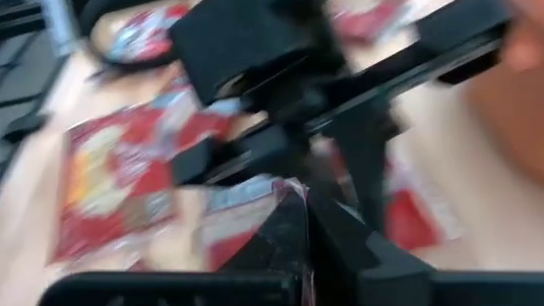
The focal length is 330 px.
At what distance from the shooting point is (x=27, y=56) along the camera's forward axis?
0.524 metres

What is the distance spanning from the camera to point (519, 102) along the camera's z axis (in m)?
0.217

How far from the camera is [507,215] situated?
22.2 cm

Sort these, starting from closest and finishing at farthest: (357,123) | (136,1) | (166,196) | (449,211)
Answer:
(357,123), (449,211), (166,196), (136,1)

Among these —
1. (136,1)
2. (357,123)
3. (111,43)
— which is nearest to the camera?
(357,123)

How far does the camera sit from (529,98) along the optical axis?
204 millimetres

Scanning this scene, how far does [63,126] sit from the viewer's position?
38.6 cm

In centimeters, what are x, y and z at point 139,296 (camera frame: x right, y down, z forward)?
(-1.4, 1.5, 3.5)

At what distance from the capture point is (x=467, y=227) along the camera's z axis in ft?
0.729

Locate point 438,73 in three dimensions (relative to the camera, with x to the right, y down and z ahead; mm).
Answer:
(74, -35, 146)

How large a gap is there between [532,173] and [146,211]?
29.3cm

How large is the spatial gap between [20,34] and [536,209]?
2.509 feet

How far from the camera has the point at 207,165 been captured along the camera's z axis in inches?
6.98

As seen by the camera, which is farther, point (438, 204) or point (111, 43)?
point (111, 43)

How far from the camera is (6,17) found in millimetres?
576

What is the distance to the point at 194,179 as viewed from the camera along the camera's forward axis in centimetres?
18.3

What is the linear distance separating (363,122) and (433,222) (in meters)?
0.119

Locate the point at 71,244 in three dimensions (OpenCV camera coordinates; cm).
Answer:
(-16.5, 7.5, 26.7)

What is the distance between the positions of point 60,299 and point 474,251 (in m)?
0.239

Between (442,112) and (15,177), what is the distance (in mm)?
433

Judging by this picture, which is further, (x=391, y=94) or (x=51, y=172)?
(x=51, y=172)

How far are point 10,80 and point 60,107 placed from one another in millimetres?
151

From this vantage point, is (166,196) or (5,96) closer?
(166,196)
